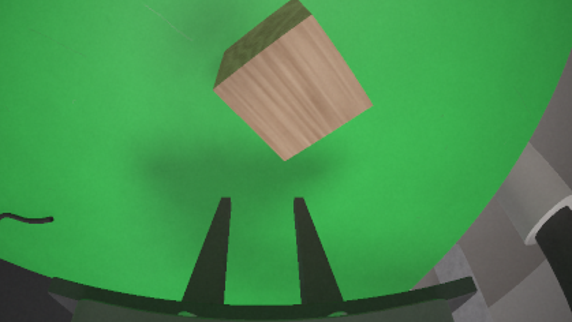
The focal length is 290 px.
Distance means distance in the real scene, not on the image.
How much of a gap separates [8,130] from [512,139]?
0.363 m

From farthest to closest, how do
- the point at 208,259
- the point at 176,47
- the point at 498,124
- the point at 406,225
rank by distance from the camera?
the point at 406,225 → the point at 498,124 → the point at 176,47 → the point at 208,259

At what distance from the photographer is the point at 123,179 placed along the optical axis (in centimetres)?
16.4

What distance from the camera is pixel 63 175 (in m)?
0.158

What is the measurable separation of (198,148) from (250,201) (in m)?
0.051

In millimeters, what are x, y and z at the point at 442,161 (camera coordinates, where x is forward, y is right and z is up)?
(178, 107, -3)

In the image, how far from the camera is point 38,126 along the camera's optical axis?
132 mm

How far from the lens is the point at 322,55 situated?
0.085 meters

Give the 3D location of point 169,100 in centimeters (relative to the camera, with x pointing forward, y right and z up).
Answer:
(13.2, -5.7, 2.9)

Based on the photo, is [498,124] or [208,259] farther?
[498,124]

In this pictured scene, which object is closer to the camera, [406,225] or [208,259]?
[208,259]

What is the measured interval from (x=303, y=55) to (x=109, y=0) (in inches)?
3.60

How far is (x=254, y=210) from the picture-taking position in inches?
7.46

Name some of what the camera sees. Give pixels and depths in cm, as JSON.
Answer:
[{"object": "block", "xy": [290, 81], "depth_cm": 9.0}]

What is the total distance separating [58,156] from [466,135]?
0.881 feet

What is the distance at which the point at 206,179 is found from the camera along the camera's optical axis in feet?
0.551

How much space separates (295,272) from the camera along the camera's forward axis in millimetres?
251

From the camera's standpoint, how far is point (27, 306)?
1.500 ft
